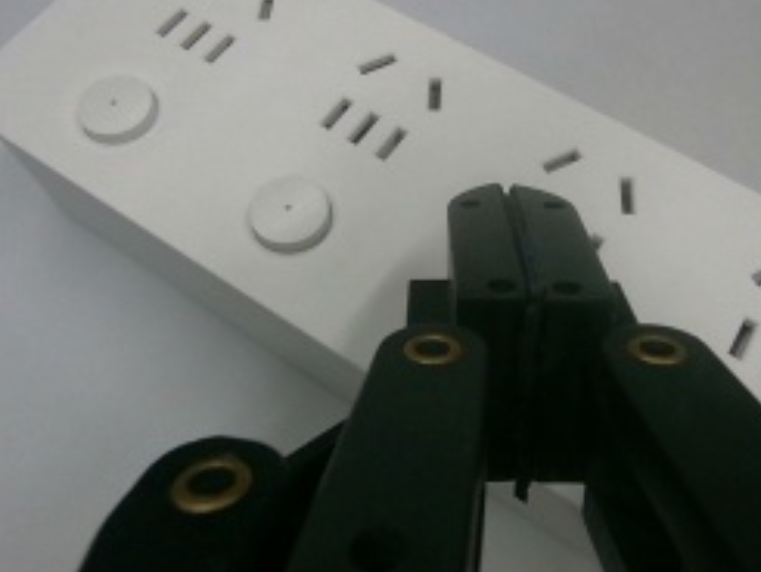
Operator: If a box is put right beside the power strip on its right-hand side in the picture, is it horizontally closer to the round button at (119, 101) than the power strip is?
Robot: no
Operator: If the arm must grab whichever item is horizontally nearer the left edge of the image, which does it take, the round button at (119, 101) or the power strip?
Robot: the round button
